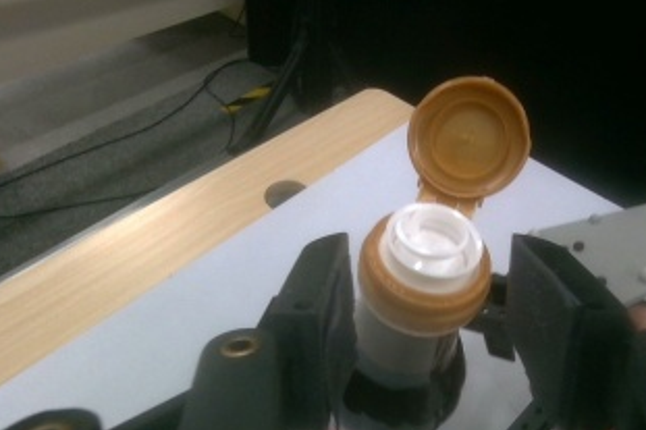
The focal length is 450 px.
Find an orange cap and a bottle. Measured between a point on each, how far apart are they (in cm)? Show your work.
Orange cap: at (468, 127), depth ~ 14.7 cm
Bottle: at (424, 258), depth ~ 12.9 cm
Gap across the image ~ 4.5 cm
Depth gap = 14.7 - 12.9 = 1.8 cm
Straight-line distance = sqrt(gap across the image**2 + depth gap**2) = sqrt(4.5**2 + 1.8**2) = 4.8 cm
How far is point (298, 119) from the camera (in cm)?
164.9
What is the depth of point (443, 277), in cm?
12.6
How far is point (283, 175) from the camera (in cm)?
51.4
